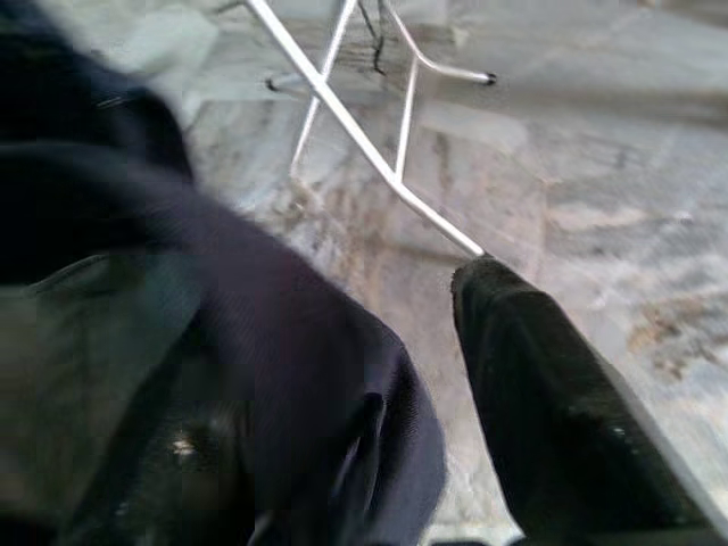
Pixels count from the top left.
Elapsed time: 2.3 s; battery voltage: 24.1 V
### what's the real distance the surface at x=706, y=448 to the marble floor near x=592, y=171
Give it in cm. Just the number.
58.9

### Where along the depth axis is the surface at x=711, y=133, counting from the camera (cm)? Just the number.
104.8

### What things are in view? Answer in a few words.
Dark fabric, white metal rods, stone-like floor, gripper finger

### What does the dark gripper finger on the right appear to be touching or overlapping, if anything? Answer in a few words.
Possibly a thin white rod

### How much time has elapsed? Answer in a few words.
2.3 s

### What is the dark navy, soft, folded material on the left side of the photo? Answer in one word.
Fabric

